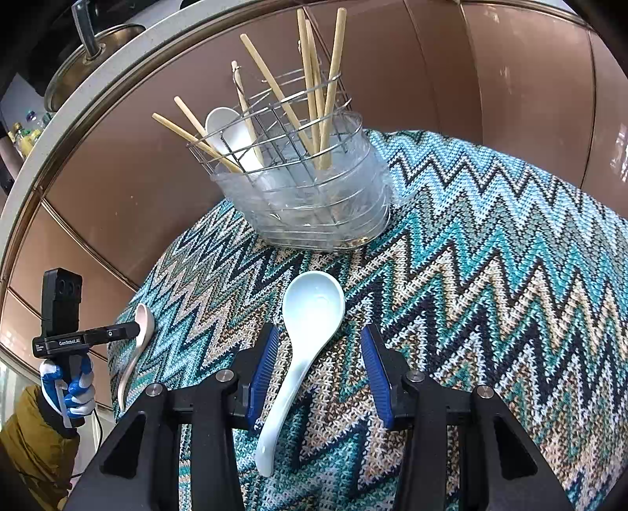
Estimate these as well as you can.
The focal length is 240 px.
What's the range from the camera to pixel (429, 370) (centimetres)? Round it.
12
Is pixel (382, 138) nearer to the point the photo was taken from than pixel (169, 320)? True or false?
false
Where along the depth axis is pixel (486, 142), counting from the camera (centimetres)? Round it.
70
what depth is pixel (196, 254) at
Answer in centimetres. Round it.
30
How far is pixel (455, 241) from where the picture was taken (centimetres)? Round it.
17
Tell me how far into the scene pixel (299, 192) sits, measured from the camera. Answer in centimetres. Round it.
16
